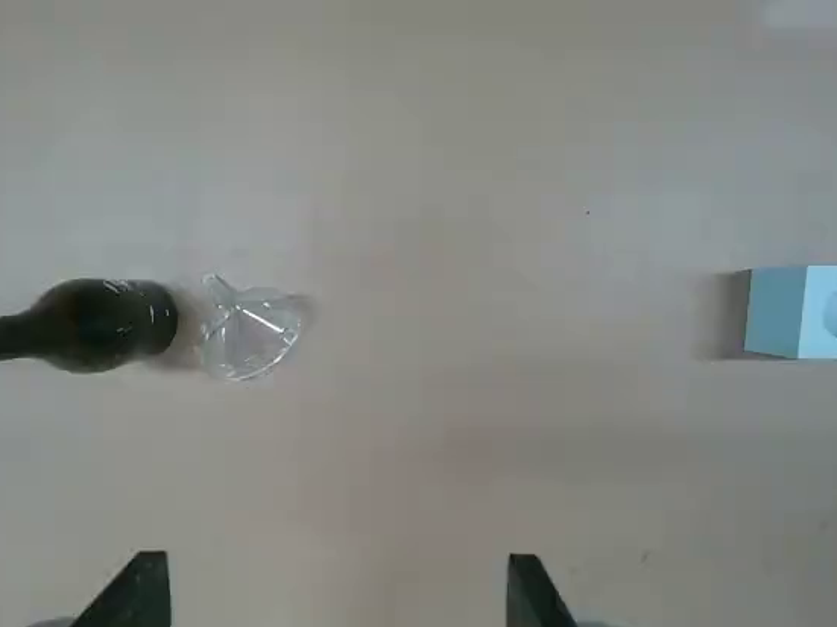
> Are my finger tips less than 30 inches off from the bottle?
Yes
